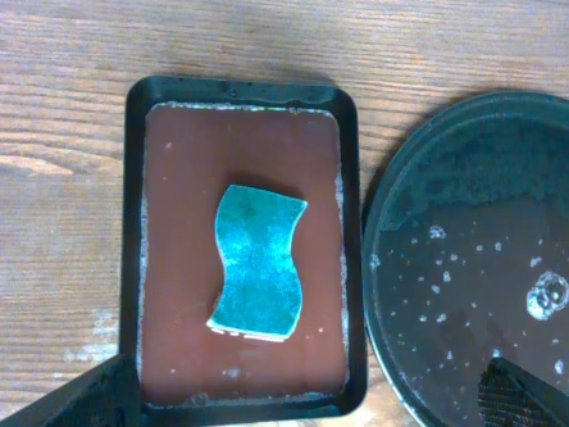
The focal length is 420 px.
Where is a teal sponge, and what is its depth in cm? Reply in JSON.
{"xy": [259, 260], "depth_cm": 33.7}
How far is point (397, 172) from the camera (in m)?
0.386
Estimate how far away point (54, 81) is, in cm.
35.0
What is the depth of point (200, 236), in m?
0.351
